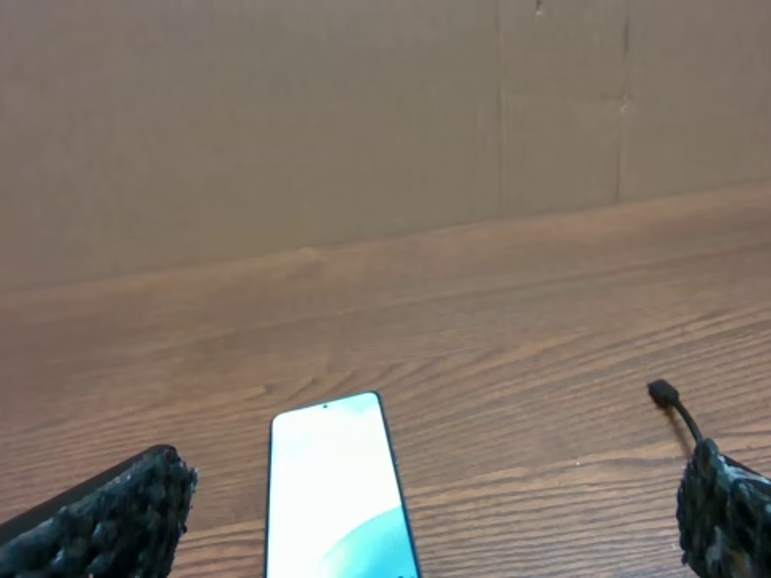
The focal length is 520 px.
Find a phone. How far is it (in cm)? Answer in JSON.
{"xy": [338, 529], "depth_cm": 27.5}
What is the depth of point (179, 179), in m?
0.57
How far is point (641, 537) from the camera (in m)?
0.26
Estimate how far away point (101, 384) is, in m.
0.42
